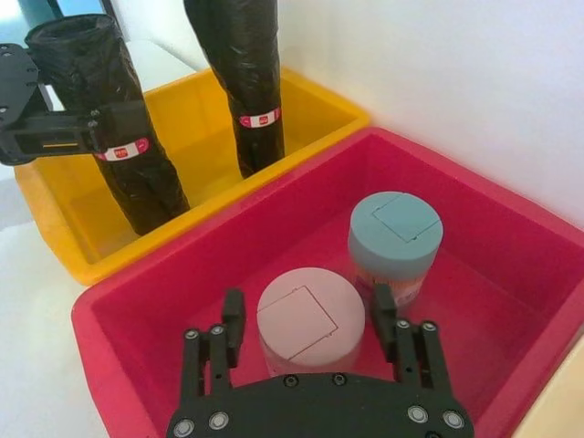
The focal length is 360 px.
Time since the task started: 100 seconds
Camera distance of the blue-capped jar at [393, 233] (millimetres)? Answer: 191
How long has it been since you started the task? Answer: It has been 100 seconds since the task started.
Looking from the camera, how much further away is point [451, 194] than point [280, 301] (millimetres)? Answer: 83
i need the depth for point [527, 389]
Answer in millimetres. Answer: 147
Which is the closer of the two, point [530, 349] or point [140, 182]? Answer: point [530, 349]
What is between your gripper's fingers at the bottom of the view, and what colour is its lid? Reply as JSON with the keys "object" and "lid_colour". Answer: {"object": "jar", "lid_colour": "pale pink"}
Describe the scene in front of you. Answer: A pinkish-red bin and a yellow-orange bin sit side by side on a white surface next to a white wall. The red bin has two jars in it, one with a pale pink lid and one with a grey-blue lid, while two black-wrapped cylindrical objects with red-and-white labels stand in the yellow one. Dark gripper fingers reach in from the bottom edge, and another dark mechanical part is at the left.
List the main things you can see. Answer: Two bins, two lidded jars, two black-wrapped cylinders, gripper parts
